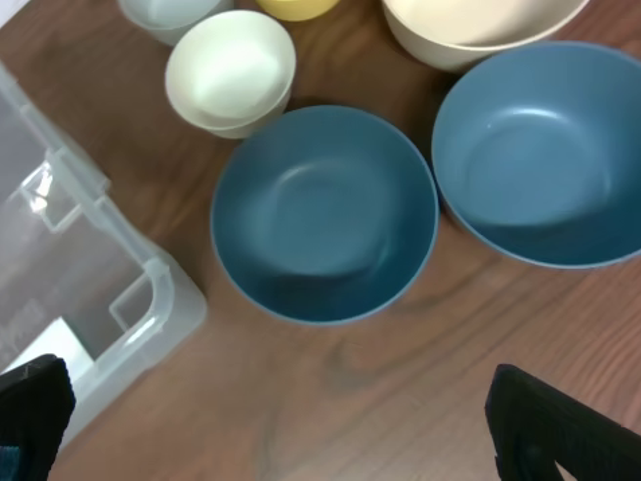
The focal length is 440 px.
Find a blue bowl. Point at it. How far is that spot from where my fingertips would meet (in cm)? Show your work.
Where the fingertips would meet: at (272, 397), depth ~ 9.5 cm
Blue bowl: at (325, 206), depth ~ 38.5 cm
Ahead = object depth - fingertip depth = 38.5 - 9.5 = 29.0 cm
Right of the fingertips ~ 4.7 cm
Down from the fingertips ~ -6.2 cm
Total distance = sqrt(ahead**2 + right**2 + down**2) = sqrt(29.0**2 + 4.7**2 + (-6.2)**2) = 30.0 cm
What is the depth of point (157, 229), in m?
0.42
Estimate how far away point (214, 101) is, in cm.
43.2
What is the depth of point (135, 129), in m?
0.45
